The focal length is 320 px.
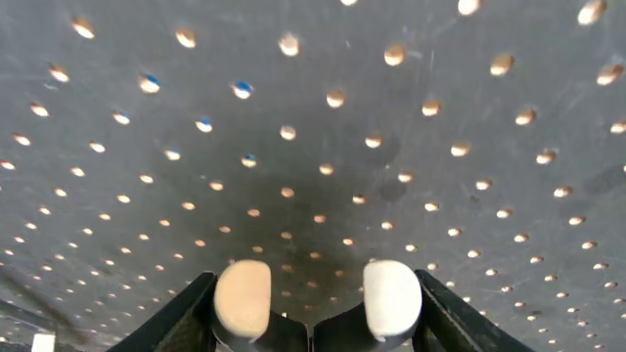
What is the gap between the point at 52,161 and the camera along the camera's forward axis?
0.11 meters

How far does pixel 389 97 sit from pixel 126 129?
0.265ft

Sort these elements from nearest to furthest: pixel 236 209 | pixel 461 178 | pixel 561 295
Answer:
pixel 461 178 < pixel 236 209 < pixel 561 295

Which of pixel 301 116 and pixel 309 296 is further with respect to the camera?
pixel 309 296

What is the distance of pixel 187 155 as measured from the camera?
0.345ft

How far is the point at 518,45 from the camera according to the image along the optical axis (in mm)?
73

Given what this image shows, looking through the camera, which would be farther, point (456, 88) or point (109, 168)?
point (109, 168)

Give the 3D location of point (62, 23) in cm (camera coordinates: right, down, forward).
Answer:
(-6.1, -3.8, 7.8)

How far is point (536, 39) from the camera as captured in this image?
0.07 m

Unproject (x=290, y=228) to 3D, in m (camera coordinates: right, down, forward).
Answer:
(-0.006, 0.021, 0.128)

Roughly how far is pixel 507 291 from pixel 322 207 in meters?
0.10

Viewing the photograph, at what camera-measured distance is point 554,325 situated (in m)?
0.17

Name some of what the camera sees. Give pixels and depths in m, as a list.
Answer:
- perforated pegboard (323, 147): 0.098 m

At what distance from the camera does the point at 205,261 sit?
152 mm

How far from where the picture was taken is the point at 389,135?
9.3 centimetres

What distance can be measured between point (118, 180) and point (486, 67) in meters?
0.12

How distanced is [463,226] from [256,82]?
0.298 feet

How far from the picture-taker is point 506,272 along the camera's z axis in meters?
0.14
